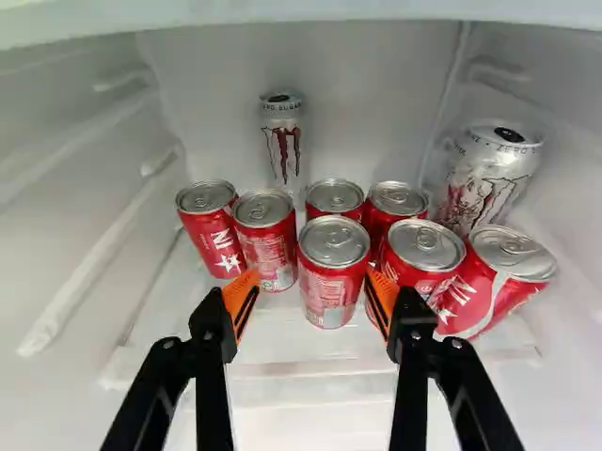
Tell me the distance from the viewpoint to the shelf seen at (310, 367). Tell me briefly.

About 20.4 cm.

distance from camera to the small red can seen at (334, 272)? Tell me briefly.

I'd say 15.9 cm.

Say whether point (258, 229) is located less than 8.3 cm from the camera that shot this.

no

What's the depth of the tilted red can seen at (499, 283) in this frame? Tell me briefly.

Roughly 15.0 cm from the viewpoint.

Tell me which of point (356, 100) and point (308, 395) sits nearer to the lens. Tell me briefly.

I'd say point (308, 395).

Determine whether point (142, 65) is positioned farther from the camera than point (375, 383).

yes

Depth reading at point (236, 144)? Tell me briefly.

32.8 cm, roughly.

